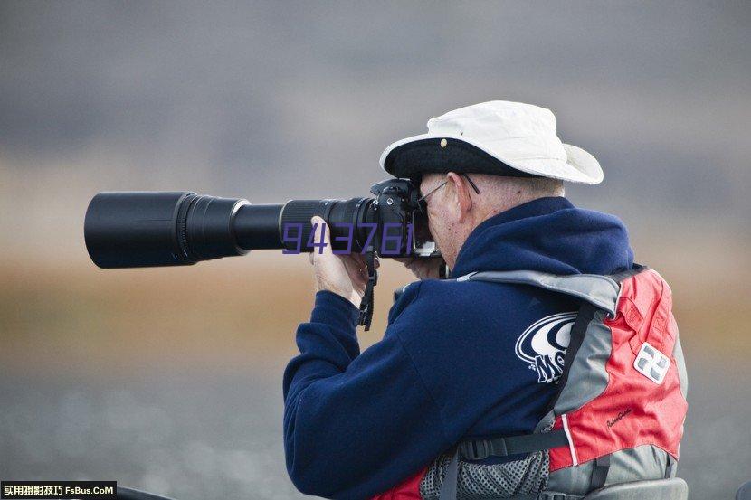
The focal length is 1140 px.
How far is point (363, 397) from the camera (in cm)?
148.0
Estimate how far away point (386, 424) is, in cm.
146.8
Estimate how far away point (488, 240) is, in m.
1.53
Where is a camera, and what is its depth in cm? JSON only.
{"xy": [250, 225], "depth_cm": 183.0}
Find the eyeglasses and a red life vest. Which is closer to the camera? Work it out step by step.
Eyeglasses: at (444, 183), depth ≈ 162.5 cm
Red life vest: at (597, 391), depth ≈ 144.3 cm
Compare the depths: 144.3 < 162.5
Answer: red life vest
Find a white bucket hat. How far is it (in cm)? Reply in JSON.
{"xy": [493, 146], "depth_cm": 156.1}
